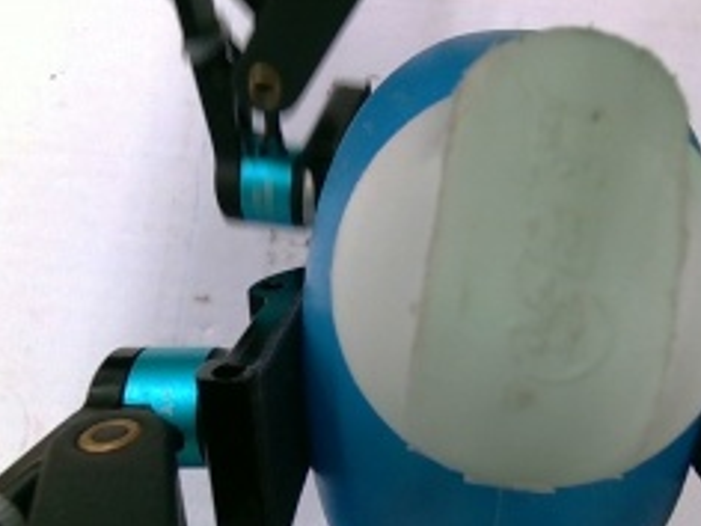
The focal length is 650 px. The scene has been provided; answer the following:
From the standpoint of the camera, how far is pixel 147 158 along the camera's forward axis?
335 mm

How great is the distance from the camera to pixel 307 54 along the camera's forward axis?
4.47 inches

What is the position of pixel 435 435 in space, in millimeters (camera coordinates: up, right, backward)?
(-18, 9, -65)

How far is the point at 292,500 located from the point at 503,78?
0.062 m

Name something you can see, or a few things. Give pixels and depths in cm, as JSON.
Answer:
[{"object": "cap", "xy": [542, 263], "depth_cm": 6.0}]

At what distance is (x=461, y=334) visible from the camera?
2.45 inches

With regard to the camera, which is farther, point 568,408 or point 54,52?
point 54,52

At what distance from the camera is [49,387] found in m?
0.327

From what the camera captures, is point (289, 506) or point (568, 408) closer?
point (568, 408)

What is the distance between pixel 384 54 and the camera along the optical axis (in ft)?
1.090

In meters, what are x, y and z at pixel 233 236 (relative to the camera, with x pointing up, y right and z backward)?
(0.013, -0.056, -0.328)

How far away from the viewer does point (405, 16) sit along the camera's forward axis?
0.334 metres

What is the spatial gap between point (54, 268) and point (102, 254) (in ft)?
0.077

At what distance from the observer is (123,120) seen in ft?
1.108

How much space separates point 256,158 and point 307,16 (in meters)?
0.028

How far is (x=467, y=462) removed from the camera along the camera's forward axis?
65mm

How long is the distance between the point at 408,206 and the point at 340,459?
1.49 inches
